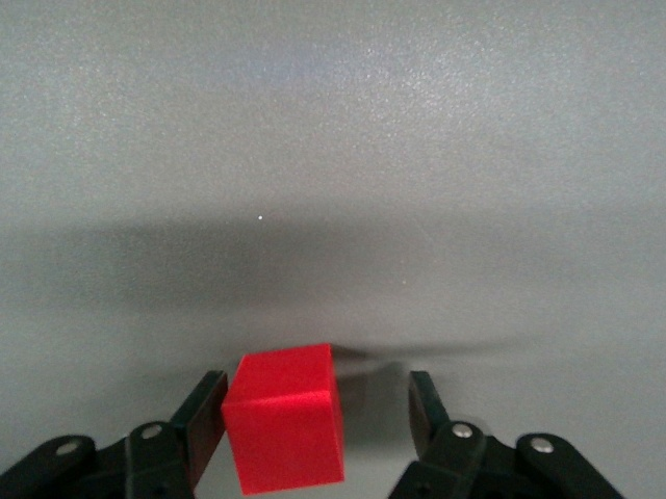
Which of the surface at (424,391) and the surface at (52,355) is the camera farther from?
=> the surface at (52,355)
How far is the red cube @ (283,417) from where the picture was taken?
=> 12.6 cm
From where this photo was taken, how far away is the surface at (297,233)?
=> 15.0 cm
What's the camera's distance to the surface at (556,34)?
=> 14.0 cm
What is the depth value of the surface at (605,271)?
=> 15.7 cm
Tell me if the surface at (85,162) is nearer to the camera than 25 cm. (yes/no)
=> yes
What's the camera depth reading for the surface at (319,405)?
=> 12.5 cm
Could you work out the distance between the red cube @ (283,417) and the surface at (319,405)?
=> 1.2 cm
